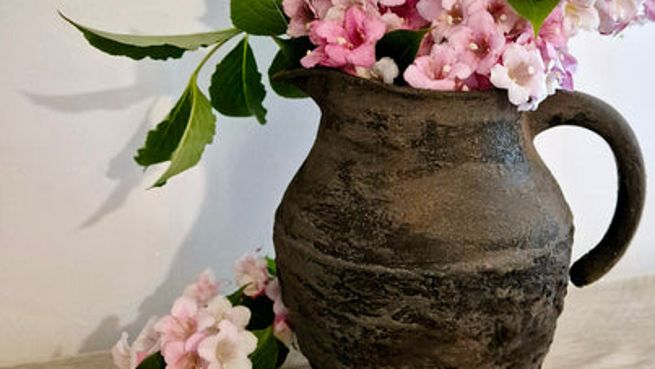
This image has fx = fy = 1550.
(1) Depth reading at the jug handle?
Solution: Somewhere near 79.3 cm.
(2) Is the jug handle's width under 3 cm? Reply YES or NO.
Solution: NO.
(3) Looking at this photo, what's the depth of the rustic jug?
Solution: 72.3 cm, roughly.
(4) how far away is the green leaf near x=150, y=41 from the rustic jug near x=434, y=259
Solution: I get 18.3 cm.
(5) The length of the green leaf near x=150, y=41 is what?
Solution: 8.8 cm end to end.
